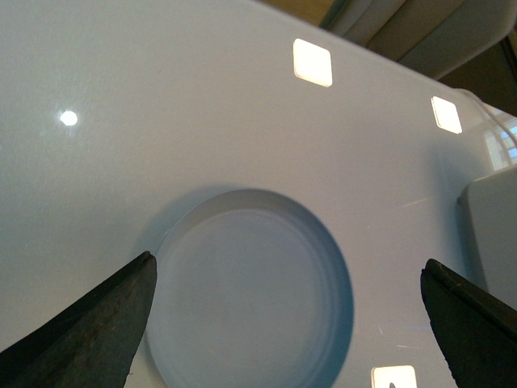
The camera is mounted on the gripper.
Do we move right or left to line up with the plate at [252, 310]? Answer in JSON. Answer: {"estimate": "left"}
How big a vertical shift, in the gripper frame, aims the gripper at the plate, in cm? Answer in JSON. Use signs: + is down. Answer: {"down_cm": 16.3}
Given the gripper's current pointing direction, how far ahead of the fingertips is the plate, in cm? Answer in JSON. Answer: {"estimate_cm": 12.3}
